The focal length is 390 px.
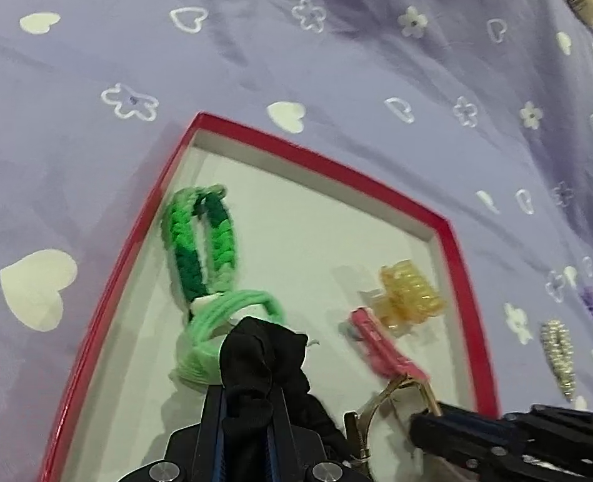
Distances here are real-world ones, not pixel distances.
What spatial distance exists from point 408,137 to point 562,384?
298 millimetres

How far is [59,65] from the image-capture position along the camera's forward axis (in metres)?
0.23

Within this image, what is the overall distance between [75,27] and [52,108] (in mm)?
121

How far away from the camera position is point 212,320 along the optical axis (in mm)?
157

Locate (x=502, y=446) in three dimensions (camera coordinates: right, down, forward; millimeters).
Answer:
(96, 85, 136)

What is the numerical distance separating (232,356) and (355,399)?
9.7 cm

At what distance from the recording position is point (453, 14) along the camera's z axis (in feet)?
1.42

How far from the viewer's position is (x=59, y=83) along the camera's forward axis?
218 mm

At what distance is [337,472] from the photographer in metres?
0.07

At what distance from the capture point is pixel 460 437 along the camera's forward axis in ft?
0.49

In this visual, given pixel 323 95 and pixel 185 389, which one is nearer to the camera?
pixel 185 389

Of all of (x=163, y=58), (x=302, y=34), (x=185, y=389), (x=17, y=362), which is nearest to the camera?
(x=17, y=362)

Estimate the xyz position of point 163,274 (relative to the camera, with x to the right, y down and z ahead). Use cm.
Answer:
(-6.4, 1.5, 17.8)

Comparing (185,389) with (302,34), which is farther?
(302,34)

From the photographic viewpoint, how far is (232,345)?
0.12m

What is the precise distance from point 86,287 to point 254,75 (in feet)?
0.85

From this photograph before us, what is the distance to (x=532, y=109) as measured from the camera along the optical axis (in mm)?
501

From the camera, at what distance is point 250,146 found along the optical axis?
0.868 feet

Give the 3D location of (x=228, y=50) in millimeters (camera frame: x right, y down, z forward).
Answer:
(-58, -182, 331)

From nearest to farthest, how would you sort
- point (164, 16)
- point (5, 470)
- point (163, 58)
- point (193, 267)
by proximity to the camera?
point (5, 470) < point (193, 267) < point (163, 58) < point (164, 16)

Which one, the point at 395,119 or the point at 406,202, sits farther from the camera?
the point at 395,119

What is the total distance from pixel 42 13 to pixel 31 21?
1.7 centimetres

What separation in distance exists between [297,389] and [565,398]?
0.34 meters
